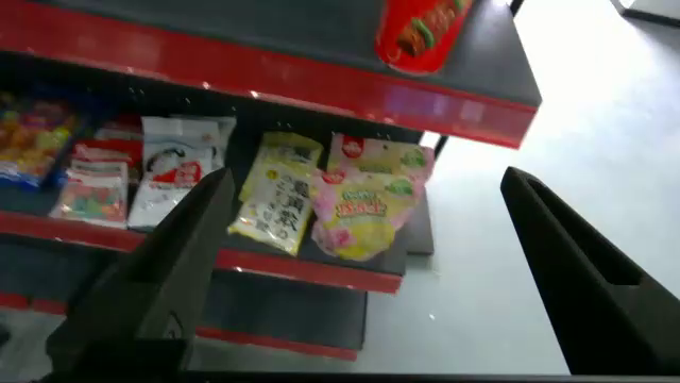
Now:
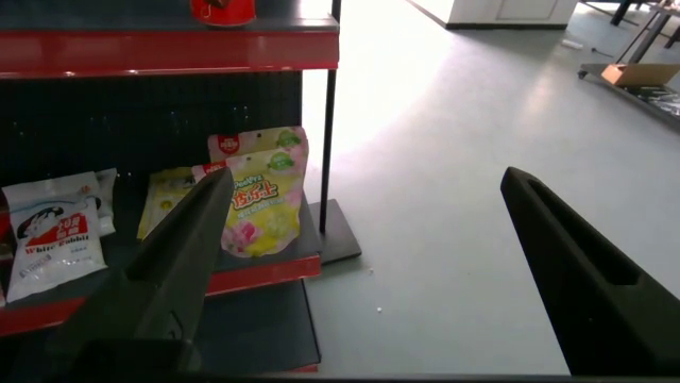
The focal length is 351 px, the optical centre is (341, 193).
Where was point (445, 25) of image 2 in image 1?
[623, 9]
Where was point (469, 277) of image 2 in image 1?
[537, 319]
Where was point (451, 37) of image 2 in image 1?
[624, 29]
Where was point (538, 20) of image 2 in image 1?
out of view
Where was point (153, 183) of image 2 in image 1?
[265, 145]
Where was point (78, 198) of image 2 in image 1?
[199, 144]
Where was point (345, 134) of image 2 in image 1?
hidden
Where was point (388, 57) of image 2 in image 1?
[535, 38]
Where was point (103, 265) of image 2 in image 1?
hidden
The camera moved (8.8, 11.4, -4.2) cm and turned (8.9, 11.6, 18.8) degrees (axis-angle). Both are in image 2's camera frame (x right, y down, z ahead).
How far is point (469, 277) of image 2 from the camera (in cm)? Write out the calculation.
Match in image 1: (537, 319)
Lens distortion: small
Corrected for the turn = (537, 319) rotated by (-8.9, -11.6, -18.8) degrees = (497, 310)
Shift in y = 310 − 277 = 33 px
Pixels from centre = 310 − 193 = 117 px
Depth = (focal length × move down − pixels from centre × move ahead) ÷ shift = (351 × 11.4 − 117 × (-4.2)) ÷ 33 = (4001.4 − (-491.4)) ÷ 33 = 4492.8 ÷ 33 = 136.1 cm
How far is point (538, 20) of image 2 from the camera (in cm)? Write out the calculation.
Match in image 1: out of view, so can't triangulate
Depth ≈ 370.9 cm
